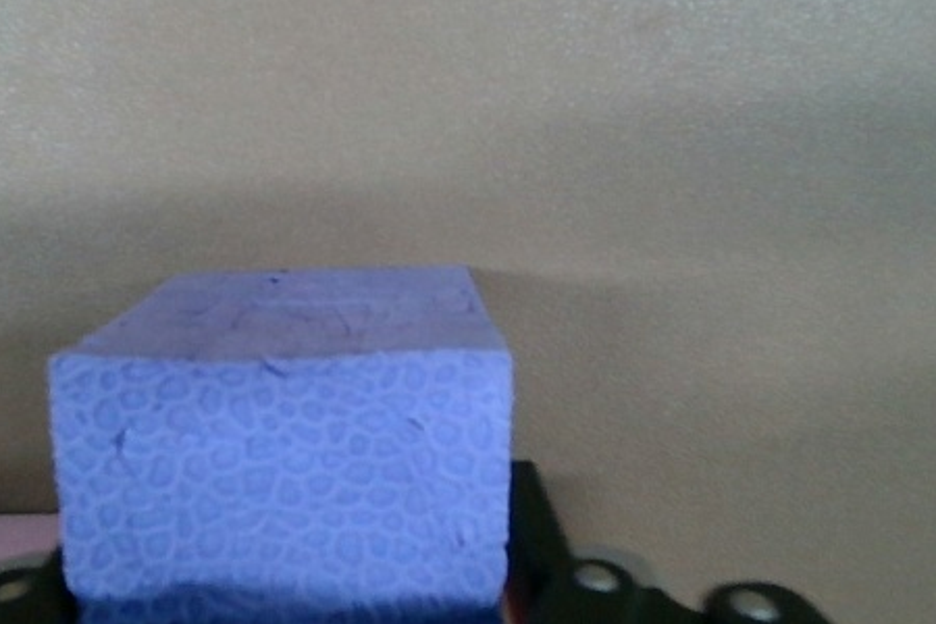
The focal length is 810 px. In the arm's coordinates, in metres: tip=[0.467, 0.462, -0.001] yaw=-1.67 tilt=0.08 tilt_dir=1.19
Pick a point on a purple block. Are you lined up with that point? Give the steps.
Purple block: at (281, 466)
Where the gripper would land: (328, 482)
Offset right in the image ≈ 0.004 m
Offset up in the image ≈ 0.032 m
Image right, in the arm's axes = (cos(yaw), sin(yaw)) = (cos(-1.67), sin(-1.67)) = (-0.099, -0.995)
Image up, in the arm's axes = (-sin(yaw), cos(yaw)) = (0.995, -0.099)
Move = offset right × image right + offset up × image up = 0.004 × (-0.099, -0.995) + 0.032 × (0.995, -0.099) = (0.031, -0.007) m
Goal = tip + move = (0.467, 0.462) + (0.031, -0.007) = (0.498, 0.455) m
Length of the move = √(0.031² + (-0.007)²) = 0.032 m
Lined up (within 0.02 m)? 0.032 ≥ 0.02, so no
